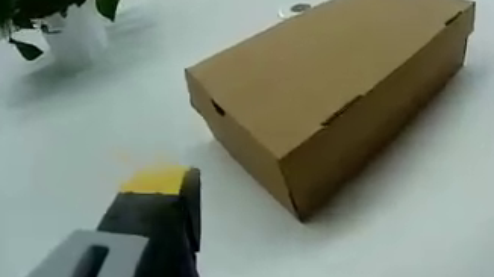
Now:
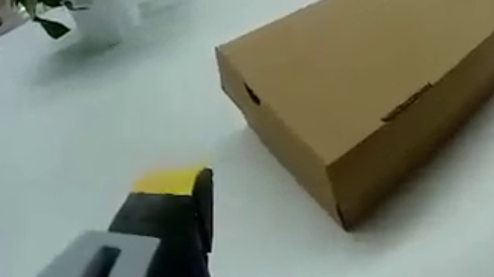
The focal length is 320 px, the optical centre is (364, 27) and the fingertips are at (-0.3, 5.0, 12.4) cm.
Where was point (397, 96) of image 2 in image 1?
[336, 105]
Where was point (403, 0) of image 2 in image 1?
[345, 25]
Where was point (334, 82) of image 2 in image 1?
[285, 96]
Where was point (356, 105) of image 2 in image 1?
[304, 113]
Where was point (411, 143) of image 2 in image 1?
[348, 146]
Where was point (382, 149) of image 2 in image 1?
[323, 150]
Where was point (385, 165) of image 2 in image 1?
[329, 163]
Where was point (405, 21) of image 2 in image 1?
[345, 44]
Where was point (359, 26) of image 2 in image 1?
[307, 49]
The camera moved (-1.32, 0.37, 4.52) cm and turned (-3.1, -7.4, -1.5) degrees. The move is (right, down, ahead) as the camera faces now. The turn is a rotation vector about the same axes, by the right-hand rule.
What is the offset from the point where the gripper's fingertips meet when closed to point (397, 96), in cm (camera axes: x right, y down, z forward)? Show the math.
Same point in image 1: (336, 105)
Lens distortion: too large to triangulate
Depth by eye ≈ 18.2 cm
Right of the camera = (x − centre x) × depth / focal length = (397 − 364) × 18.2 / 320 = 1.9 cm
Down from the camera = (y − centre y) × depth / focal length = (96 − 27) × 18.2 / 320 = 3.9 cm
From the fingertips = (right, down, depth) − fingertips = (1.9, 3.9, 18.2) − (-0.3, 5.0, 12.4) = (2.2, -1.1, 5.8) cm
Between the fingers? no
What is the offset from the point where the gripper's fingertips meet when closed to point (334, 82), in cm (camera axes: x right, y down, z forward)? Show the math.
Same point in image 1: (285, 96)
Lens distortion: small
Without the rotation = (285, 96) rotated by (3.1, 7.4, 1.5) degrees = (327, 75)
Disparity in x = 327 − 334 = -7 px, too small to triangulate
Depth by eye ≈ 19.9 cm
Right of the camera = (x − centre x) × depth / focal length = (334 − 364) × 19.9 / 320 = -1.9 cm
Down from the camera = (y − centre y) × depth / focal length = (82 − 27) × 19.9 / 320 = 3.4 cm
From the fingertips = (right, down, depth) − fingertips = (-1.9, 3.4, 19.9) − (-0.3, 5.0, 12.4) = (-1.6, -1.6, 7.5) cm
Between the fingers? no
